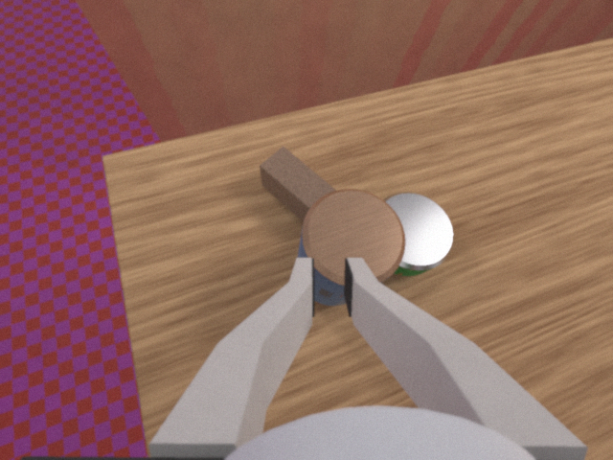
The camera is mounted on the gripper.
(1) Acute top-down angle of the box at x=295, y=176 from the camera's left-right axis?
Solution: 43 deg.
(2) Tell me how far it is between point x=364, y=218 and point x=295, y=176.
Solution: 4.4 in.
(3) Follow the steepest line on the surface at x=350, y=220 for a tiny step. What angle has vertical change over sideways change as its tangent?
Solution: 0 deg.
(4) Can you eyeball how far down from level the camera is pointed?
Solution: 68 deg.
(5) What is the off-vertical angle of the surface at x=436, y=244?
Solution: 90 deg.
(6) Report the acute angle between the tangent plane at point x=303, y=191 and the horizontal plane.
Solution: 0 deg.
